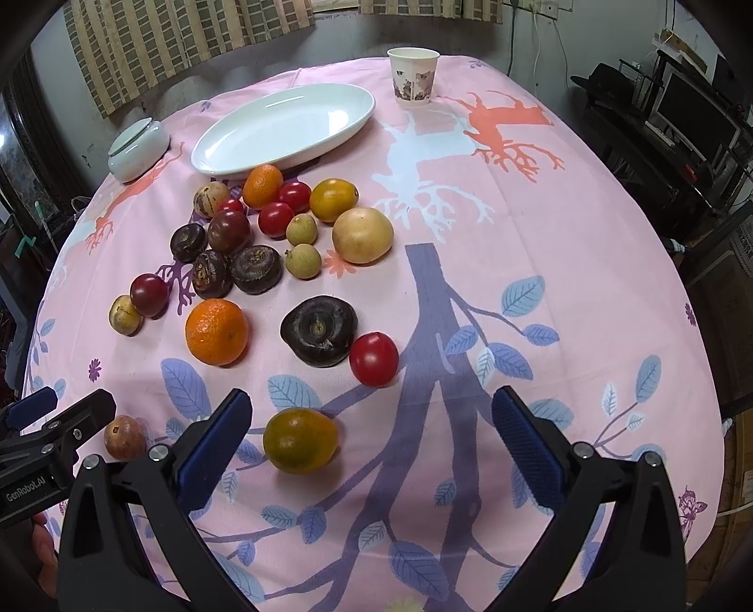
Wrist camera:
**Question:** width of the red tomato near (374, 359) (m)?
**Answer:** 0.030 m.

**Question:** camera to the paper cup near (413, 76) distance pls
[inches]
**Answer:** 11.6 in.

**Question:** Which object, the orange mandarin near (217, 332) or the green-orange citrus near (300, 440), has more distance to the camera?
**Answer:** The orange mandarin.

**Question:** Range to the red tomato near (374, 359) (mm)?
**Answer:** 164 mm.

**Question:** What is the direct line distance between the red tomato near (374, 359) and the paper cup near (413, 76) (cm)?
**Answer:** 36.9 cm.

